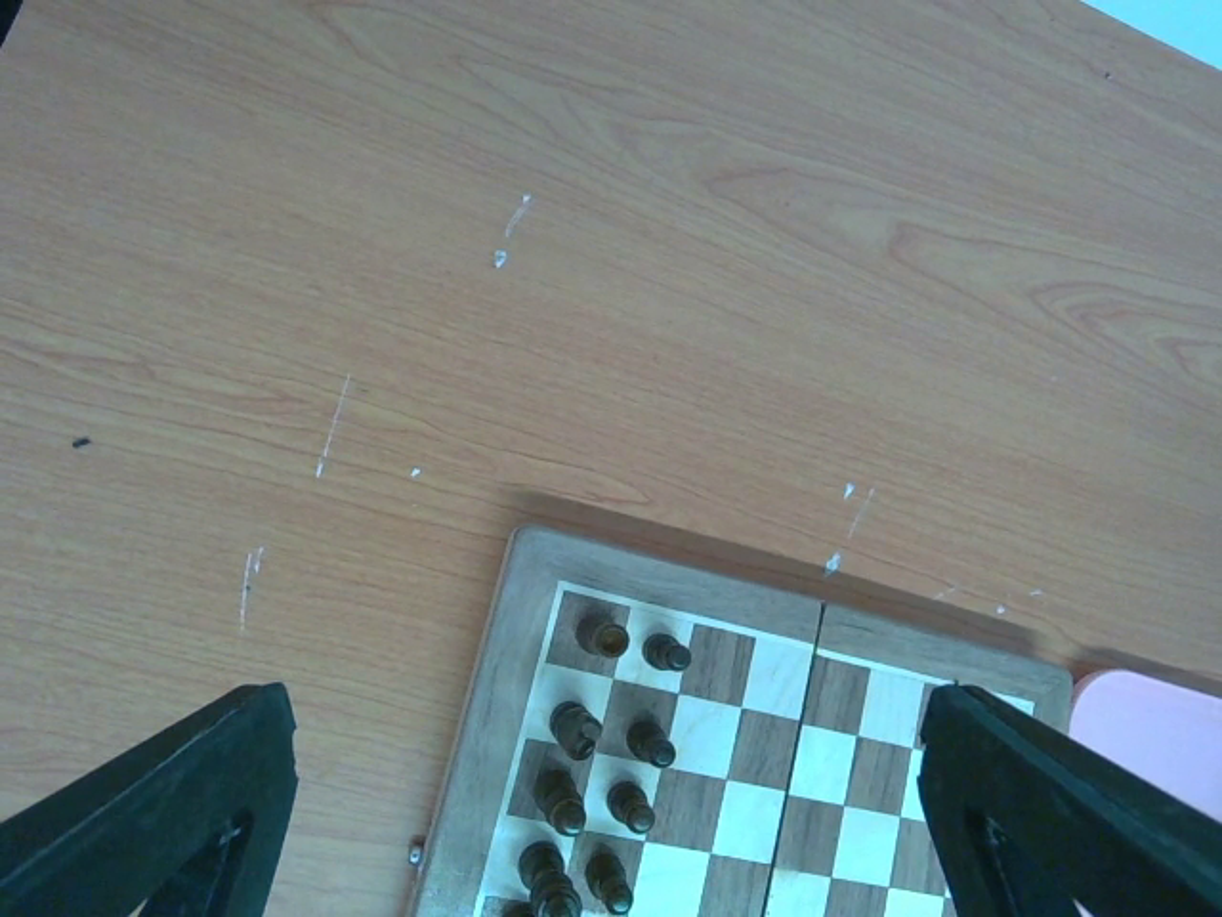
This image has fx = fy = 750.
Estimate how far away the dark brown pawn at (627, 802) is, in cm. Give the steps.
Actual span ≈ 2.2 cm
Edge pixels: (612, 787), (651, 826)
Apparent span = √((651 - 612)² + (826 - 787)²) = 55 px
Distance from the camera = focal length × actual span / apparent span = 750 × 2.2 / 55 = 30.0 cm
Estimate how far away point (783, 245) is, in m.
0.385
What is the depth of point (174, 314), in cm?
31.3
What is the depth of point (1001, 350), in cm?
40.8
